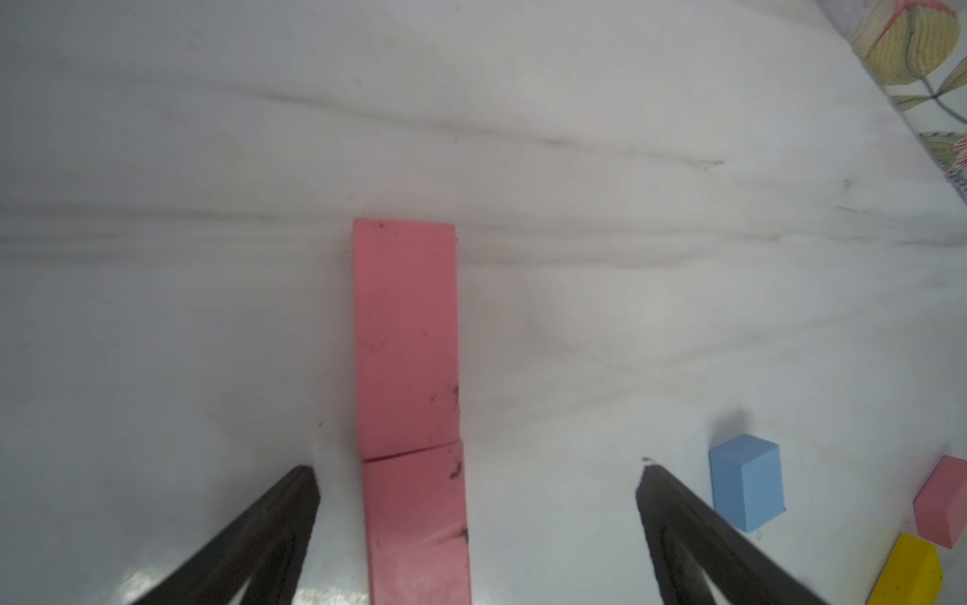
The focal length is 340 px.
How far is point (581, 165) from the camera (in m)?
0.13
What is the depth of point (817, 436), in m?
0.20
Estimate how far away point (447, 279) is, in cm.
9.8
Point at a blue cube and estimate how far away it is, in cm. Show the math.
Position in the image: (746, 484)
Opposite edges: (711, 487), (782, 480)
Size in the image = sqrt((782 - 711)**2 + (487 - 480)**2) = 71 px
Physical size ~ 3.2 cm
Distance from the camera = focal length * physical size / size in the image = 340 * 3.2 / 71 = 15.3 cm
